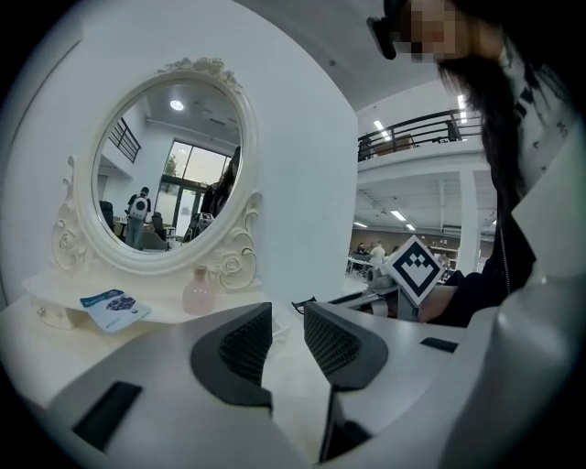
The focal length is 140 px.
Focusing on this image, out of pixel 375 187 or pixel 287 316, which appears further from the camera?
pixel 375 187

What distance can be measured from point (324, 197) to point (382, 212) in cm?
453.6

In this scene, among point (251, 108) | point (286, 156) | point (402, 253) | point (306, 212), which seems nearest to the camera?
point (402, 253)

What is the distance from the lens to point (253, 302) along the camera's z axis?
369 millimetres

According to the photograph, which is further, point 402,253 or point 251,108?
point 251,108

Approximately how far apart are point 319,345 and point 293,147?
589mm

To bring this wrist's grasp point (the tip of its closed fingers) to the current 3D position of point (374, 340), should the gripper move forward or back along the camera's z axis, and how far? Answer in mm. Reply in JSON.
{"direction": "back", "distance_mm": 58}

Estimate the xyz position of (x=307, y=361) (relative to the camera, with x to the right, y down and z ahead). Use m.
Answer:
(0.038, 0.316, 0.269)

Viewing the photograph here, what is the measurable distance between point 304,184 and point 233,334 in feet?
1.813

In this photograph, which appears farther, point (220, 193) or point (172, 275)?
point (220, 193)

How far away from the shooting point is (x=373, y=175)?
2381 millimetres

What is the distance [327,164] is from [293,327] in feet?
2.315

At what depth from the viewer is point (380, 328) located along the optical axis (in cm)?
6.0

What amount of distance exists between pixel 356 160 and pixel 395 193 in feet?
11.504

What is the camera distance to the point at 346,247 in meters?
0.783

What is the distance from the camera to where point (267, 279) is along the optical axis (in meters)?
0.479

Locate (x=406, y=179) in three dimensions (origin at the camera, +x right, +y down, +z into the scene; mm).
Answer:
(1996, -958, 1890)

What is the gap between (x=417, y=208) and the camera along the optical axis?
3.496m

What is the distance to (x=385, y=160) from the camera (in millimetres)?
2059

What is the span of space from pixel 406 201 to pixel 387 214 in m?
0.923

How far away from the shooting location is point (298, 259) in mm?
559

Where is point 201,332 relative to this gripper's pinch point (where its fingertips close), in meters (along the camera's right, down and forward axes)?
(-0.056, 0.000, -0.053)

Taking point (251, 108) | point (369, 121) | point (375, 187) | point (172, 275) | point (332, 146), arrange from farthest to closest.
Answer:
point (369, 121), point (375, 187), point (332, 146), point (251, 108), point (172, 275)

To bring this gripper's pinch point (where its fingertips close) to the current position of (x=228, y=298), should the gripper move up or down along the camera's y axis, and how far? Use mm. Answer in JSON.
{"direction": "down", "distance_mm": 131}

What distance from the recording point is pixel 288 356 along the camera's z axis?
277 millimetres

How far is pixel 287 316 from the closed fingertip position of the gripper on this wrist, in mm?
436

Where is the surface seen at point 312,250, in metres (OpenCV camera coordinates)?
(0.093, 0.073, 0.605)
